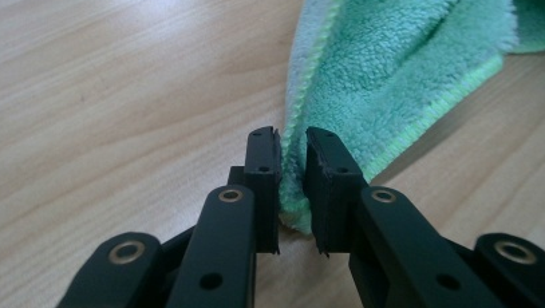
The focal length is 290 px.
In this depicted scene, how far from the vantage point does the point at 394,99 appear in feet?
0.38

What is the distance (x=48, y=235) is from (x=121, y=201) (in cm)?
2.6

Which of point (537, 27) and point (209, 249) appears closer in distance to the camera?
point (209, 249)

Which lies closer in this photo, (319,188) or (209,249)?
(209,249)

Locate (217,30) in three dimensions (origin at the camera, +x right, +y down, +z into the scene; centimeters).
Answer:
(-2.7, -6.1, 14.4)

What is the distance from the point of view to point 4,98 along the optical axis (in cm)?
12.5

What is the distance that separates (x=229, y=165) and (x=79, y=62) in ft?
0.29

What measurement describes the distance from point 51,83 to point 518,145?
0.20 meters

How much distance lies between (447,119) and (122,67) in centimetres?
14.8

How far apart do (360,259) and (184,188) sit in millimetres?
69

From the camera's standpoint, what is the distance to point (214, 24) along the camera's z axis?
0.15 meters

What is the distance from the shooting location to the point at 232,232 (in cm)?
6.2

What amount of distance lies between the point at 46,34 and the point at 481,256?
0.625ft

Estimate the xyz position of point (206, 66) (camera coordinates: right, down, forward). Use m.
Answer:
(-0.030, -0.041, 0.135)

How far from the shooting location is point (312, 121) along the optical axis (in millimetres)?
112

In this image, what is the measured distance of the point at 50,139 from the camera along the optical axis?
11.8 centimetres

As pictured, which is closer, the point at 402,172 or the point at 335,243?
the point at 335,243

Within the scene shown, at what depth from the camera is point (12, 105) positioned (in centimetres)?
12.4

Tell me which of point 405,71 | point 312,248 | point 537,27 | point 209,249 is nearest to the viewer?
point 209,249

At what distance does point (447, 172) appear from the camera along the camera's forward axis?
0.381 feet

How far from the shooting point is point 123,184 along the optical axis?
4.36 inches

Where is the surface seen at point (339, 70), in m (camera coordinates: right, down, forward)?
(0.028, -0.035, 0.124)

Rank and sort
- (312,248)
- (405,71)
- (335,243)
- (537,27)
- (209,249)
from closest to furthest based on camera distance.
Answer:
(209,249) → (335,243) → (312,248) → (405,71) → (537,27)
